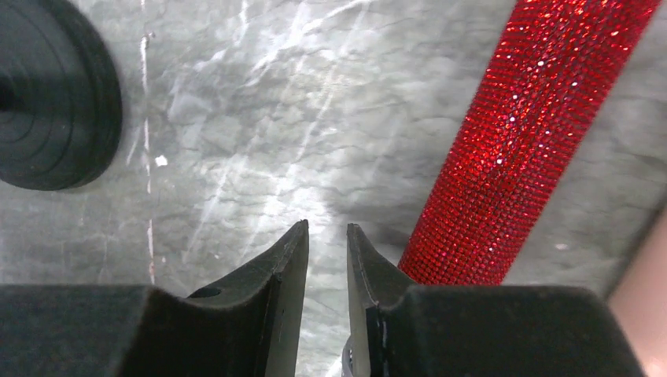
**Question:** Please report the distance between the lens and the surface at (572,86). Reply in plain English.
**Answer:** 10.9 cm, roughly.

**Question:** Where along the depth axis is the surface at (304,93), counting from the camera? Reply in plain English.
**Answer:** Roughly 15.8 cm.

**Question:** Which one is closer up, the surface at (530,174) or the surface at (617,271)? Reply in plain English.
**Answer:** Looks like the surface at (530,174).

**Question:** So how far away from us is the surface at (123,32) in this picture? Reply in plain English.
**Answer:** Somewhere near 16.9 cm.

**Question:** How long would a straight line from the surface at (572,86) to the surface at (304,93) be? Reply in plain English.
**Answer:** approx 10.4 cm

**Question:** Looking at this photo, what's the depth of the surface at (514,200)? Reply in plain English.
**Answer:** 12.0 cm or so.

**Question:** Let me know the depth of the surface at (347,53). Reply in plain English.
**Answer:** That's 14.9 cm.

